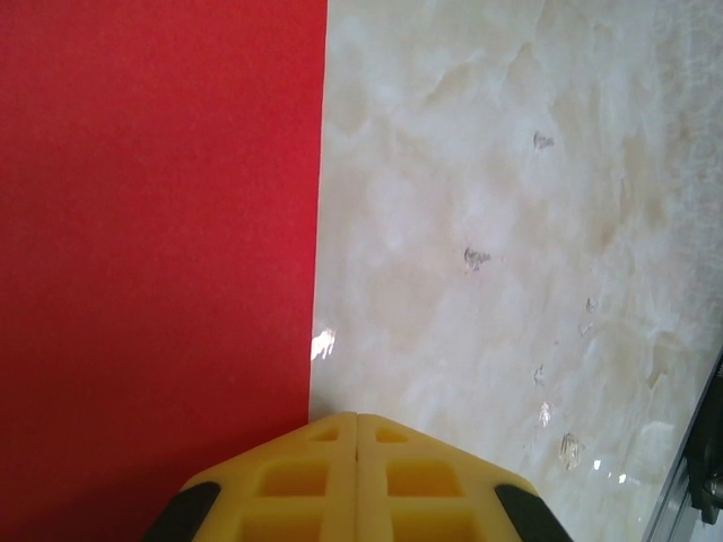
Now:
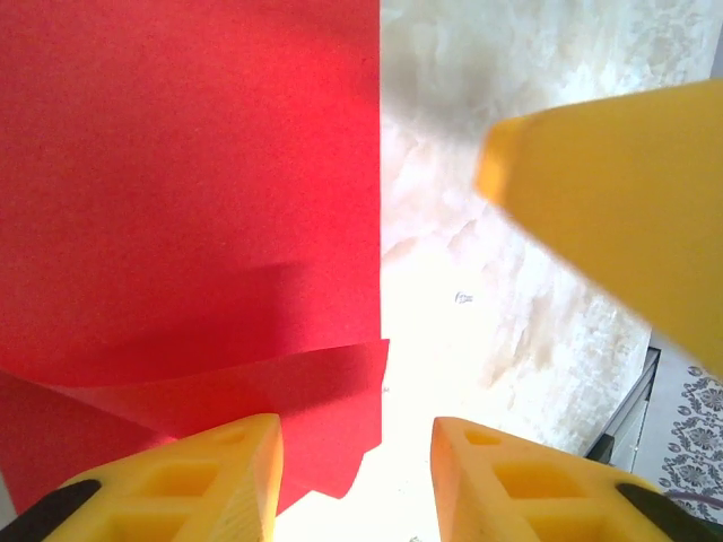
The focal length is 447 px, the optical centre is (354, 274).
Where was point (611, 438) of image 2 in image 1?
out of view
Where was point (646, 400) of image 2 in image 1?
out of view
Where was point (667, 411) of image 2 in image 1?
out of view
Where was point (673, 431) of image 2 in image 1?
out of view
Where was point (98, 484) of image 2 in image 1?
on the gripper
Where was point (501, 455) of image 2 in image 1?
on the gripper
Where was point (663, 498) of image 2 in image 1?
on the gripper
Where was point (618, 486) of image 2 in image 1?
on the gripper
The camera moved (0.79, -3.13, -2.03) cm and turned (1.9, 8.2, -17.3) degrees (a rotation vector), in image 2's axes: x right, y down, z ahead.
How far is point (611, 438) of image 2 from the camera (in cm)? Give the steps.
Same point in image 1: out of view, so can't triangulate
Estimated depth ≈ 45.2 cm
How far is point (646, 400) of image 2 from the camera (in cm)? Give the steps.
Same point in image 1: out of view, so can't triangulate
Estimated depth ≈ 63.2 cm
